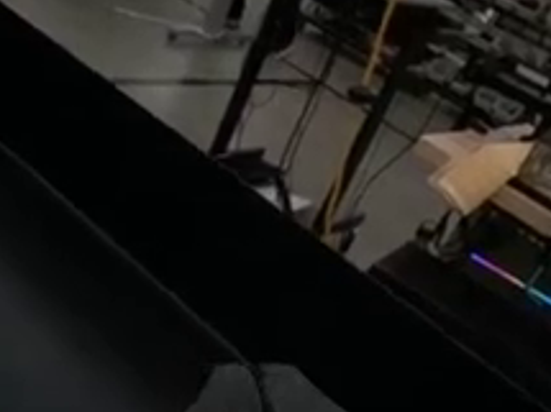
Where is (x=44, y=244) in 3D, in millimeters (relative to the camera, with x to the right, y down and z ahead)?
(-64, 11, 227)

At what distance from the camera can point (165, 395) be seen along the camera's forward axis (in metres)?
0.191

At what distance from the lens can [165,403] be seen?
0.621 feet

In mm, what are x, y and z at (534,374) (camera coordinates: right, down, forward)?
(520, 348, 1779)

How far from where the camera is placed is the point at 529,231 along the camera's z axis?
2.069 m

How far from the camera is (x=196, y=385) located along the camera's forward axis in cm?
20.0

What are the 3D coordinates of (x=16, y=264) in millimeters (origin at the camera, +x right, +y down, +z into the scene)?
(-68, 15, 213)

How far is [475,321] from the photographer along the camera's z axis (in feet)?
6.178

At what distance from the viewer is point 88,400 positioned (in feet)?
0.589

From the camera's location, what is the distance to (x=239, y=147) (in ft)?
10.565

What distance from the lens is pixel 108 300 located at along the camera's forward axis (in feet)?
0.708

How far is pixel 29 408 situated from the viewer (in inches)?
6.73
